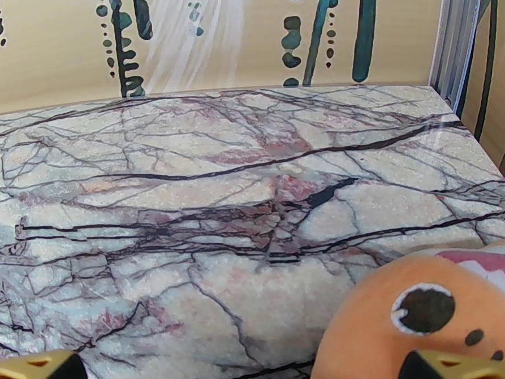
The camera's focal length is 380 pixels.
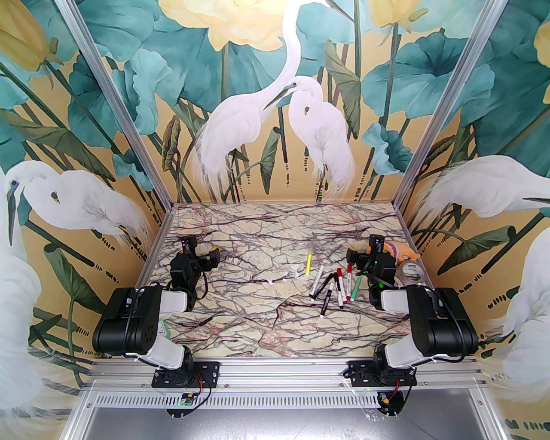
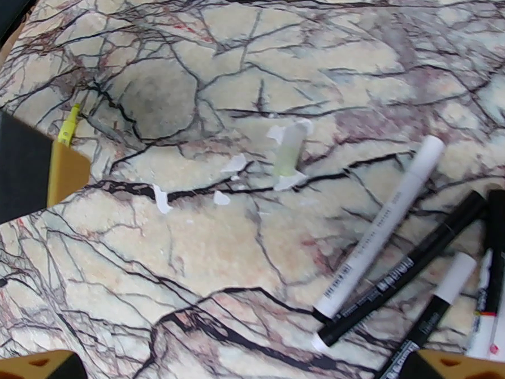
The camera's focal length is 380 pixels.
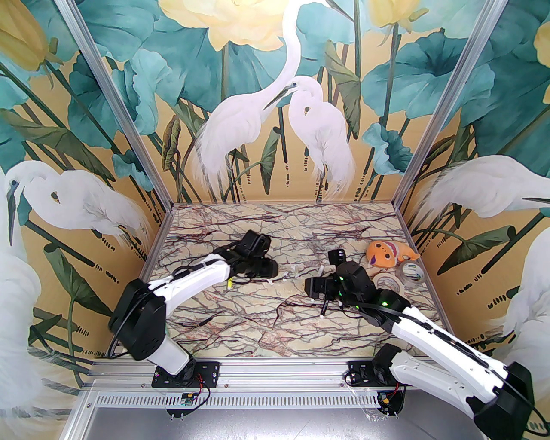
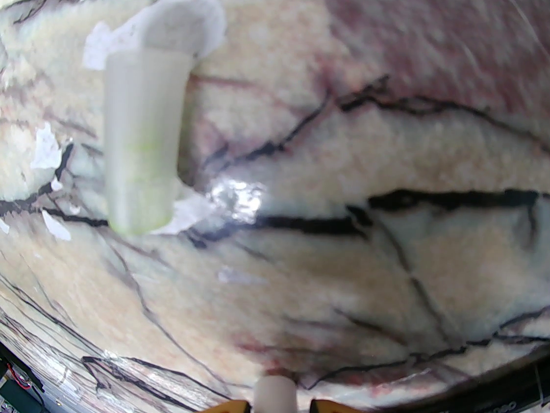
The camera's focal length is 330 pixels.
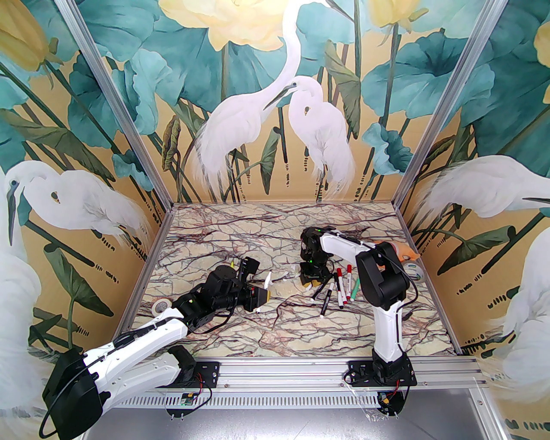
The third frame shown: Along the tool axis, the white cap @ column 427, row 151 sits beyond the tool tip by 15.5 centimetres.
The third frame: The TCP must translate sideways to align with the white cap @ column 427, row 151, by 11.9 centimetres to the right.
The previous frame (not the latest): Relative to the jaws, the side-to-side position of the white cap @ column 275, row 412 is 0.4 centimetres to the left.
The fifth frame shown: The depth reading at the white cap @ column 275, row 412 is 8.9 centimetres.
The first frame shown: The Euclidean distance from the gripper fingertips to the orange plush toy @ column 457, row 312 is 7.2 centimetres.
